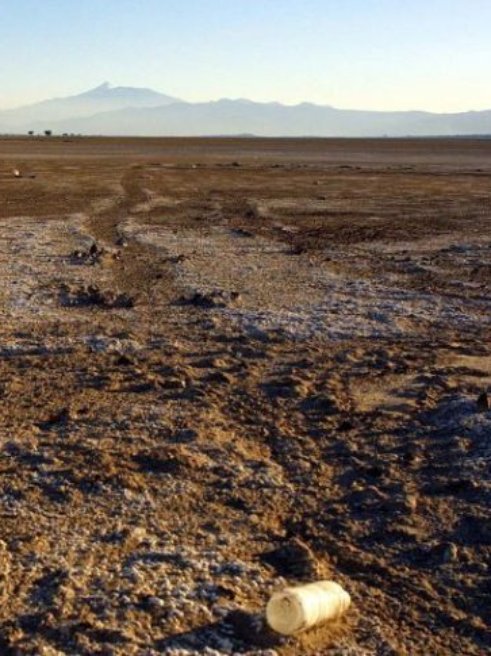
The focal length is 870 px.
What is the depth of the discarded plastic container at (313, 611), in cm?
331.2
